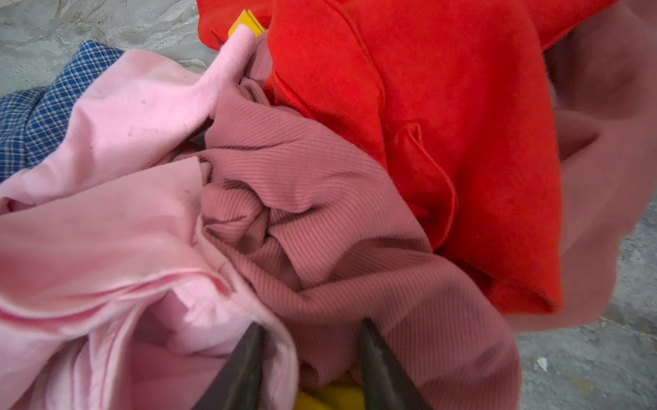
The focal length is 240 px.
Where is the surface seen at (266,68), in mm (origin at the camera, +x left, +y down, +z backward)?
(40, -82, -145)

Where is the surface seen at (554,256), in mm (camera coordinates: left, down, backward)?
(-89, 19, -100)

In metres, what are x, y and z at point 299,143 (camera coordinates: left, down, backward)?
(0.013, -0.024, -0.097)

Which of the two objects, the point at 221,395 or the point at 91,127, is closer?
the point at 221,395

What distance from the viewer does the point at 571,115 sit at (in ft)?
0.438

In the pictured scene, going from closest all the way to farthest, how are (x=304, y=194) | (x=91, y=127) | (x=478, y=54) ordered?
(x=304, y=194) < (x=478, y=54) < (x=91, y=127)

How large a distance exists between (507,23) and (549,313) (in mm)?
115

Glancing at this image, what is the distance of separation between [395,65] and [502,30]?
0.047 meters

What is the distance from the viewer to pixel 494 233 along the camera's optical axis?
10.7 cm

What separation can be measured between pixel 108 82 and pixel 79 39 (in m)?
0.285

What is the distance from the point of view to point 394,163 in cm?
11.5

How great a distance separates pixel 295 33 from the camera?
103 mm

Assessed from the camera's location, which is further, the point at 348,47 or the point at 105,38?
the point at 105,38

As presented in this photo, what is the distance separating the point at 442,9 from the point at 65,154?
22.5 centimetres

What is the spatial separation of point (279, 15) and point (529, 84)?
0.111 meters

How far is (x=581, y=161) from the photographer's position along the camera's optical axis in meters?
0.119

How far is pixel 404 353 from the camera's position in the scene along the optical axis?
3.80 inches

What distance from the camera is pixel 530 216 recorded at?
3.98 inches

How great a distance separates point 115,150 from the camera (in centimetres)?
14.1

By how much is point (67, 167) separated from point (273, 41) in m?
0.144

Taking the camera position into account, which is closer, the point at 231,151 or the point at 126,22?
the point at 231,151

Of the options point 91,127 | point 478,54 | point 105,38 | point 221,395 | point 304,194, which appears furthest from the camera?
point 105,38

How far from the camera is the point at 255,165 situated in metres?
0.098
